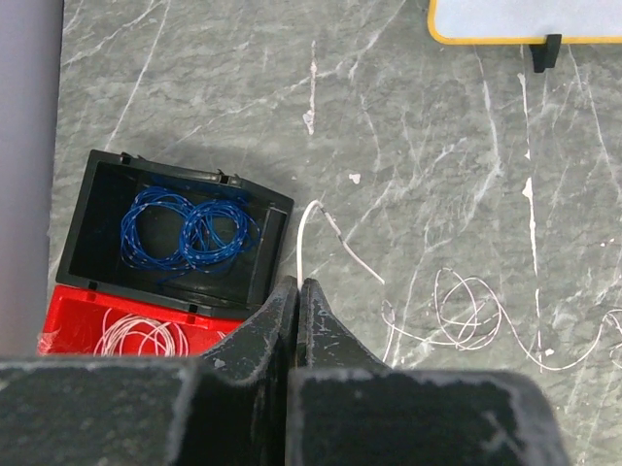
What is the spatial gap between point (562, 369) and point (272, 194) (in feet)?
1.085

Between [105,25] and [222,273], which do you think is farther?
[105,25]

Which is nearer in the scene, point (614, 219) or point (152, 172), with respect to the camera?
point (152, 172)

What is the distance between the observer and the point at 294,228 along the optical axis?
0.435m

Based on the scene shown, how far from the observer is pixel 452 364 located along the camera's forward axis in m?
0.411

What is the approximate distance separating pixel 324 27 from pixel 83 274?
349 mm

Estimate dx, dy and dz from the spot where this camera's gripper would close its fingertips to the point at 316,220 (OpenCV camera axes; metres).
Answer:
(0.009, -0.031, 0.285)

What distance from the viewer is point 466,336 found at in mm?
413

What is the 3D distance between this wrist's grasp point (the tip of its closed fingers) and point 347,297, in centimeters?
28.1

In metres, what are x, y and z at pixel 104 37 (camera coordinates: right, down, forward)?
(-0.230, -0.218, 0.469)

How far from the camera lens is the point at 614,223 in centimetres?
41.7

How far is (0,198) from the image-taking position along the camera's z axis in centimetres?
41.3

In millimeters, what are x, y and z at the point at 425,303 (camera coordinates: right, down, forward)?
(115, 71, 419)

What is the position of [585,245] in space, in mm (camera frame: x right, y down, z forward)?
(279, 12, 416)

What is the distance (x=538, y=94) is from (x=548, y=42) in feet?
0.169

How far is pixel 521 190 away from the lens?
426 millimetres

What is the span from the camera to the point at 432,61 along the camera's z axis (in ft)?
1.460

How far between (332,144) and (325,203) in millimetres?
64

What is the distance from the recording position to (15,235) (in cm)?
42.9

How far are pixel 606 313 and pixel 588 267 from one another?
4.8cm

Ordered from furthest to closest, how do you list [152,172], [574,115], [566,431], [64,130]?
[64,130]
[574,115]
[566,431]
[152,172]

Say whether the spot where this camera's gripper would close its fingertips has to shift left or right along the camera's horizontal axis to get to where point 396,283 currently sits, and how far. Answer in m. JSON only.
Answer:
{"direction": "right", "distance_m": 0.089}

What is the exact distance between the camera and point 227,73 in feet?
1.497

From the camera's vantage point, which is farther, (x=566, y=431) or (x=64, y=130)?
(x=64, y=130)

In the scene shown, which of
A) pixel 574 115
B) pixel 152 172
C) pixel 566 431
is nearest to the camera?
pixel 152 172

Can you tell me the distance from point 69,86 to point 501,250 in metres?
0.495

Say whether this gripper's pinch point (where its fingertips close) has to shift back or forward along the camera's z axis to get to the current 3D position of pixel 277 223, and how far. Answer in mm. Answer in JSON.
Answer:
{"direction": "forward", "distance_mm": 252}
